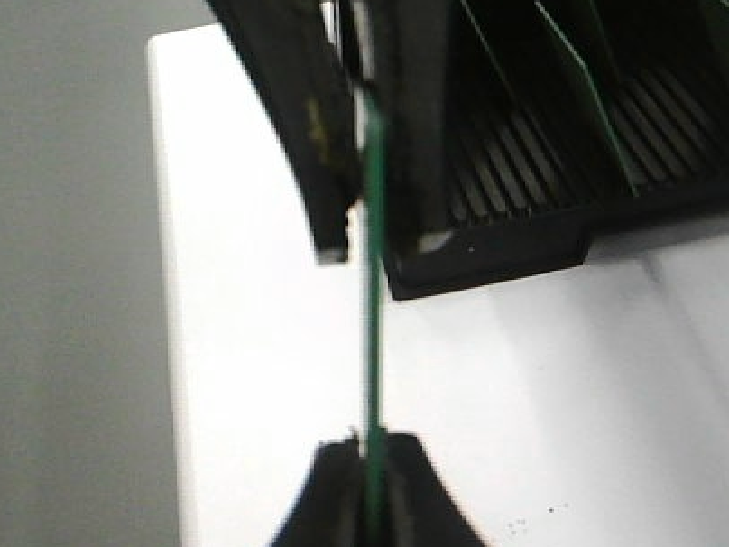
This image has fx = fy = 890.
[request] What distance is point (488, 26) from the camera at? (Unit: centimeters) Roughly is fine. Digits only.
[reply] 50
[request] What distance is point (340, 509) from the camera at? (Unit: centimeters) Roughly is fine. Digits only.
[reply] 9
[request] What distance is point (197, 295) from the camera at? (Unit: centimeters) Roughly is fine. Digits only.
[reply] 43
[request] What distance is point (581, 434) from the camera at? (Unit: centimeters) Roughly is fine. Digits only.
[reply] 37
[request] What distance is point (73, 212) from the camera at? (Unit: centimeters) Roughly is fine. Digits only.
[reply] 127
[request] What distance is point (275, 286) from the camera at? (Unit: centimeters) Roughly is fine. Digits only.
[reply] 43
